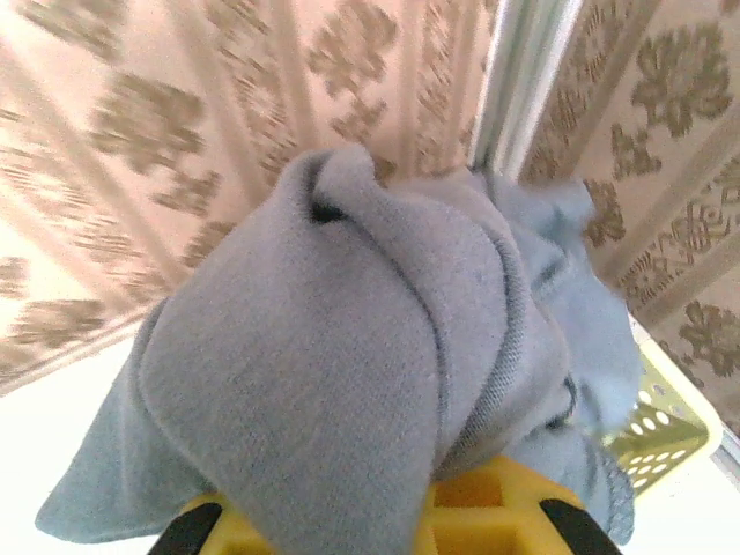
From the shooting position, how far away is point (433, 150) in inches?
17.19

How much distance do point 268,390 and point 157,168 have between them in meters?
0.283

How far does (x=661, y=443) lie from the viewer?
279 millimetres

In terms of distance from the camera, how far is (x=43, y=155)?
25.4cm

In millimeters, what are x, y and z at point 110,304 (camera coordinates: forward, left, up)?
(375, 220, -23)

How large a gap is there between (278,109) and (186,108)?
6.1 centimetres

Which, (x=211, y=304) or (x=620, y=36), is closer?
(x=211, y=304)

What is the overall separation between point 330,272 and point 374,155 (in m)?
0.345

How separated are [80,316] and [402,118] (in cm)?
31.4

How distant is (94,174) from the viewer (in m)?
0.278

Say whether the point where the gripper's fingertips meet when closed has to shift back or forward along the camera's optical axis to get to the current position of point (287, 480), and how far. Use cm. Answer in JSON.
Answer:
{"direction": "back", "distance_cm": 3.5}

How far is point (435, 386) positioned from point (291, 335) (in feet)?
0.070

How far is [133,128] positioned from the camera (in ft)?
0.884

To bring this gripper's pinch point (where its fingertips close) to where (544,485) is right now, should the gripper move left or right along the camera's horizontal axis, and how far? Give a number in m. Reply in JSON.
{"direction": "right", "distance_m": 0.024}

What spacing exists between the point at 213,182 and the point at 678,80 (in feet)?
1.045

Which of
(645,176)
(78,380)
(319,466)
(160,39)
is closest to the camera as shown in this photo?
(319,466)

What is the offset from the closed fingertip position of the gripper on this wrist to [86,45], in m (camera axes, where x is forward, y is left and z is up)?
(0.131, 0.145, 0.152)

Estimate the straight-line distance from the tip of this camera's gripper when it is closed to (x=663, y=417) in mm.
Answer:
258

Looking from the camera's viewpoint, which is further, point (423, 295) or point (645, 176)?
point (645, 176)

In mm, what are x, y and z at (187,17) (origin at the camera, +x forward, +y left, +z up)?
(237, 98, 138)

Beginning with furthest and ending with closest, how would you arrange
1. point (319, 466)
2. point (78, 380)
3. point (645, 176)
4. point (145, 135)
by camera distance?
1. point (78, 380)
2. point (645, 176)
3. point (145, 135)
4. point (319, 466)

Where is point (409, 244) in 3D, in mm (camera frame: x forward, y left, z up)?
(68, -6, 5)

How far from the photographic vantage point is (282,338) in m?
0.065

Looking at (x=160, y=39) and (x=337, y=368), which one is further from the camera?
(x=160, y=39)

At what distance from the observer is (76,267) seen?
327mm

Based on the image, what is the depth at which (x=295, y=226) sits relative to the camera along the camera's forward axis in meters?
0.073

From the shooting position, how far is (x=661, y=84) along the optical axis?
29.2 centimetres
